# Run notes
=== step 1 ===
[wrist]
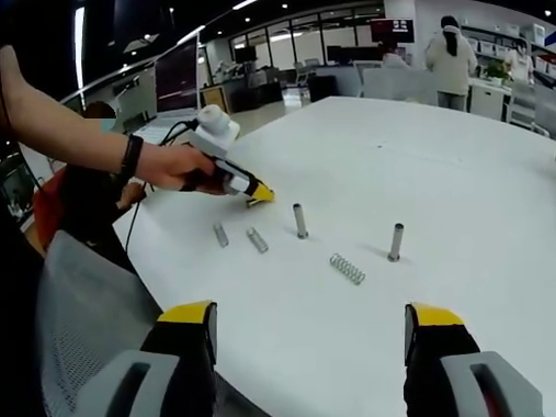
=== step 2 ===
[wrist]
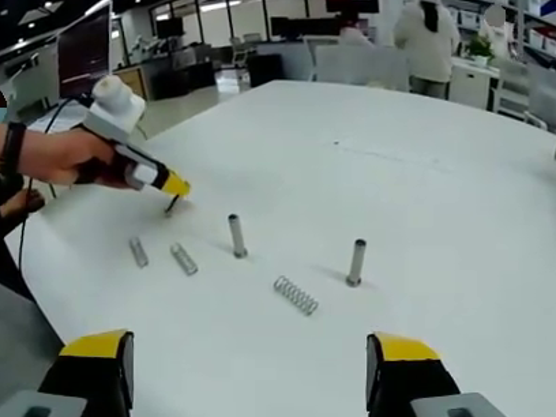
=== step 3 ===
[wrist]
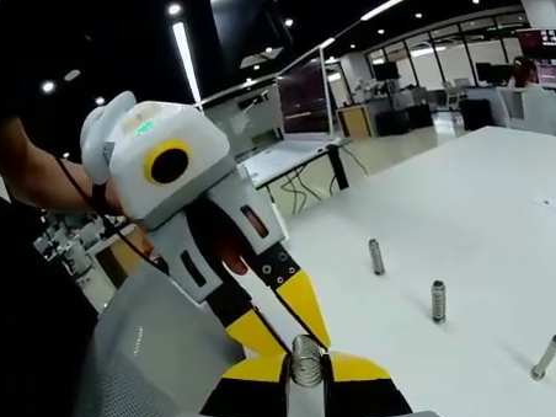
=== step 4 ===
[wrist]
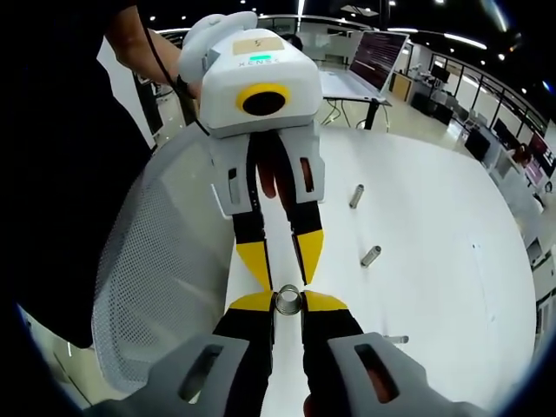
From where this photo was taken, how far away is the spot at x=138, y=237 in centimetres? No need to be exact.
19 cm
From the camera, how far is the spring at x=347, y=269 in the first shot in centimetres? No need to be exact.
28 cm
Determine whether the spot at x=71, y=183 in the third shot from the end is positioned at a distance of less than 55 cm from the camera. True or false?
true
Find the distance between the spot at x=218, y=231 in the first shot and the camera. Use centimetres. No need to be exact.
41 cm
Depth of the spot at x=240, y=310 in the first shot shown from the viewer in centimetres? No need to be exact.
27 cm
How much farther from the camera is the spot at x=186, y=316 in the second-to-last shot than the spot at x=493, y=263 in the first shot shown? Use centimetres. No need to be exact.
12 cm
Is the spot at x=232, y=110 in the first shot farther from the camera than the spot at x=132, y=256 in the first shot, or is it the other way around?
the spot at x=232, y=110 in the first shot
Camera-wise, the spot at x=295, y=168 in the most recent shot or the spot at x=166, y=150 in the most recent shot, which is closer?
the spot at x=295, y=168 in the most recent shot
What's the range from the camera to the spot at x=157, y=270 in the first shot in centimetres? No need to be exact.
36 cm
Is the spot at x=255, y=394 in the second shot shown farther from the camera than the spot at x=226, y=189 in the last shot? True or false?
true
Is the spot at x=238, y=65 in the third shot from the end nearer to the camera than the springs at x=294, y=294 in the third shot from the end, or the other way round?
the springs at x=294, y=294 in the third shot from the end
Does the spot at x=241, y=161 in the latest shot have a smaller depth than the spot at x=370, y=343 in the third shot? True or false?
true
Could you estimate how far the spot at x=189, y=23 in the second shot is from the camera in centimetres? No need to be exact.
524 cm
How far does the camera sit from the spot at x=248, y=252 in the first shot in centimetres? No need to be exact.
35 cm
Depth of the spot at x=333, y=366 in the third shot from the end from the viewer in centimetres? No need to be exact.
23 cm
